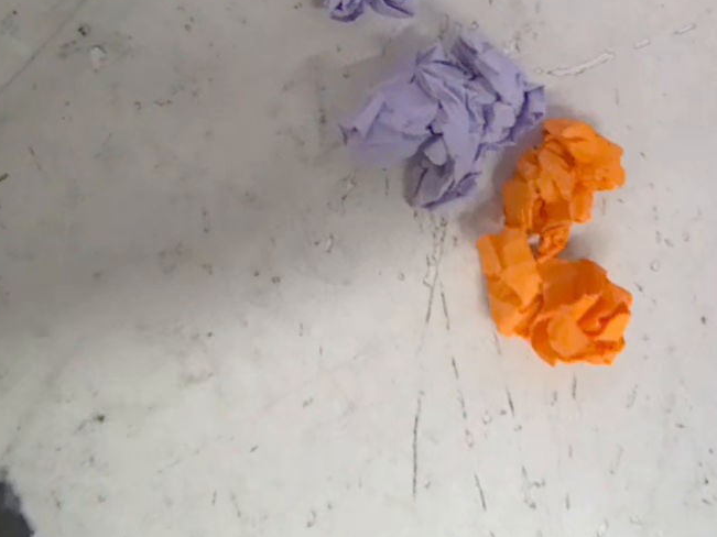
(1) How far is the spot at (564,91) from me, looking through this camera?
Options: 11.1 in | 7.7 in
Solution: 7.7 in
(2) How far is the spot at (158,214) from me, looking through this camera?
Options: 4.4 in | 7.1 in
Solution: 7.1 in
(3) How far is the spot at (323,32) from me, looking through this camera?
Options: 3.5 in | 7.3 in
Solution: 7.3 in
(4) How far is the spot at (477,132) from me, looking through this camera?
Options: 6.9 in | 0.8 in | 3.3 in | 1.6 in
Solution: 6.9 in
(5) How far is the spot at (561,50) from me, looking through this camera?
Options: 7.7 in | 4.0 in | 14.9 in
Solution: 7.7 in
